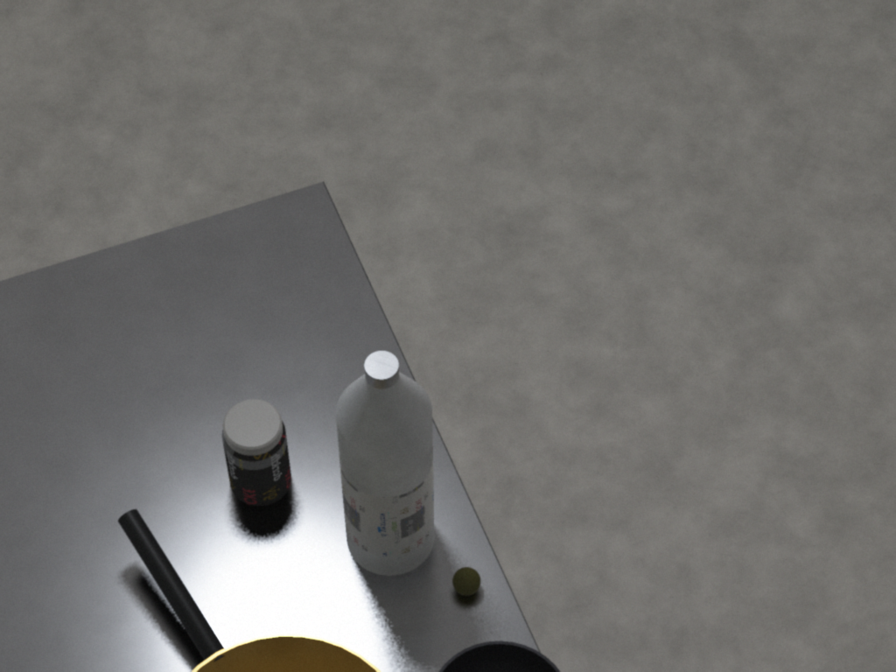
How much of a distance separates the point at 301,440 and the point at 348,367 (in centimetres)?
10.1

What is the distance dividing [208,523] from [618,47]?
1.508 meters

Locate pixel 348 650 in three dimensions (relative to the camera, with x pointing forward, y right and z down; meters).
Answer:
(2.016, -0.094, 0.297)

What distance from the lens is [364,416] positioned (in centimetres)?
190.6

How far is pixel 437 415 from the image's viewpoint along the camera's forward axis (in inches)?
118.89

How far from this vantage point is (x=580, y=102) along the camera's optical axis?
3343 mm

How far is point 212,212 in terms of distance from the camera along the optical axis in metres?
3.224

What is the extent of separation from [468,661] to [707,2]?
67.78 inches

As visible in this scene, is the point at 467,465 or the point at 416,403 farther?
the point at 467,465

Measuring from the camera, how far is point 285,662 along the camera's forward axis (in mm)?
2038

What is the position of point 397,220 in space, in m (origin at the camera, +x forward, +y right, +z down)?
(3.215, -0.076, -0.174)

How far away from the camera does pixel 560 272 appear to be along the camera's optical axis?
3159 millimetres

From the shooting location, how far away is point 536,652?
6.579ft

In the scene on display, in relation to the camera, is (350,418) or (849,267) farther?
(849,267)

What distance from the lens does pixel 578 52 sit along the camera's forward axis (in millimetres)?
3401

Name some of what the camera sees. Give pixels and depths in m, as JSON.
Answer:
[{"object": "jar", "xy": [256, 452], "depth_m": 2.070}, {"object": "bottle", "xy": [387, 468], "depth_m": 1.940}]

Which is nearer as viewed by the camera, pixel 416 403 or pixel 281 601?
pixel 416 403

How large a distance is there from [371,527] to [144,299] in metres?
0.427
